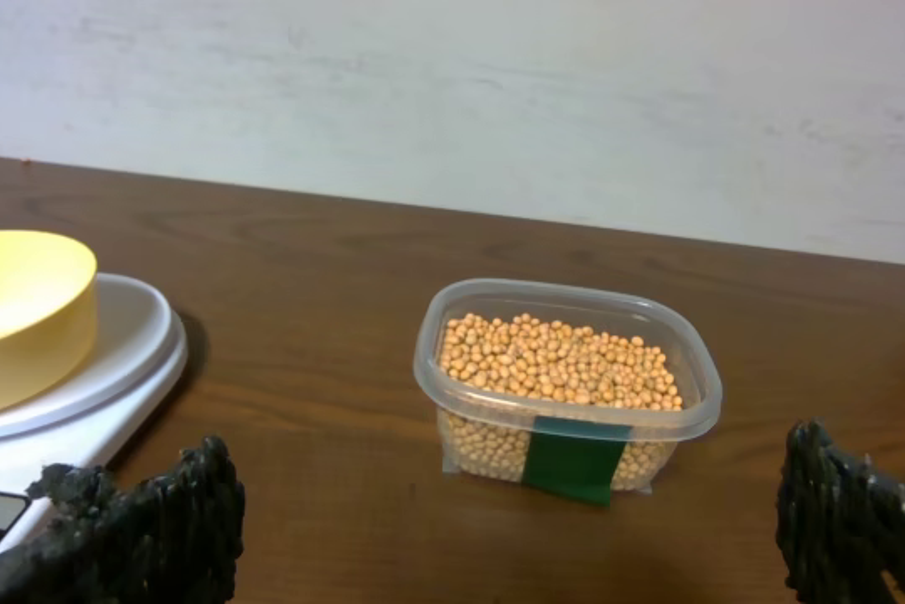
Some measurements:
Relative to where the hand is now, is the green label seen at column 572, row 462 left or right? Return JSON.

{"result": "right"}

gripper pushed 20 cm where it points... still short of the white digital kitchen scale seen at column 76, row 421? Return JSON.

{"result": false}

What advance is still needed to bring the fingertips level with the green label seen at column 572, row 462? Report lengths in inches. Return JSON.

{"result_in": 5.7}

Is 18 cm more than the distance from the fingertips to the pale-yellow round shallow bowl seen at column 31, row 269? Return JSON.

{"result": false}

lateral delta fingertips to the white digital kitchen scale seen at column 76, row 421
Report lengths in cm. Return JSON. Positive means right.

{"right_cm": -20.9}

